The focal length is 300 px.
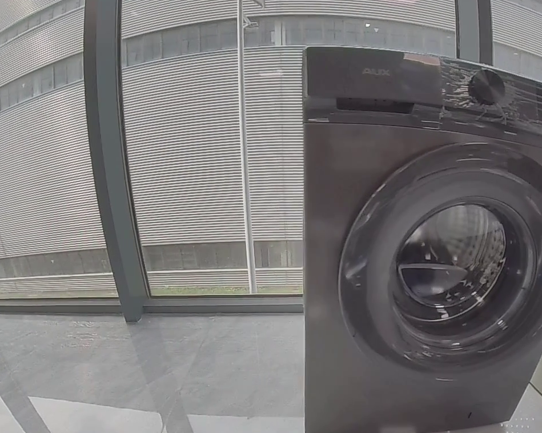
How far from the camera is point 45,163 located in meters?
1.292

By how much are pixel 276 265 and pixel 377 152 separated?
93.5 centimetres

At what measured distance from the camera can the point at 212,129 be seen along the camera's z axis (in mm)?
1232

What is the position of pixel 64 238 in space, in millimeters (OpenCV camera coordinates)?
(-1057, 63, 1370)

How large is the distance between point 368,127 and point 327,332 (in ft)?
1.212

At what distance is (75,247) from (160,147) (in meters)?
0.682

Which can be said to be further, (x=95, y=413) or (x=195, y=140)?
(x=195, y=140)

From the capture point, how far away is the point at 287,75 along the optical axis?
1.172 metres

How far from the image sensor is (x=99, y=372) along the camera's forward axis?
35.34 inches

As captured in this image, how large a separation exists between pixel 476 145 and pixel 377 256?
0.253 m

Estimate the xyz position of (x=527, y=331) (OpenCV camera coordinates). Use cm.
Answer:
(55.8, 21.8, 47.0)

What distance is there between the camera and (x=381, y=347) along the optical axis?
515 mm

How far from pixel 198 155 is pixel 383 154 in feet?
3.096

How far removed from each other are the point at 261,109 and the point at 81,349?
122.6 centimetres

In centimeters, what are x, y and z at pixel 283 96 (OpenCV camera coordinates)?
(4.4, -48.2, 119.0)

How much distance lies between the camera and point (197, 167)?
1266mm

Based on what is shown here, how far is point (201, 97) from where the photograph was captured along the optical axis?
1213 millimetres

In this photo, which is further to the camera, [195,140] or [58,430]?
[195,140]

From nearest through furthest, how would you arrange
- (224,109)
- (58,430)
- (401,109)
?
(401,109), (58,430), (224,109)

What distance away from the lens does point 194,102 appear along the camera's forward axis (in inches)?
47.95

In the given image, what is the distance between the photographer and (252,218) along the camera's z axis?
1.289 metres

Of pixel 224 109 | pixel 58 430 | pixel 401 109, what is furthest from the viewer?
pixel 224 109
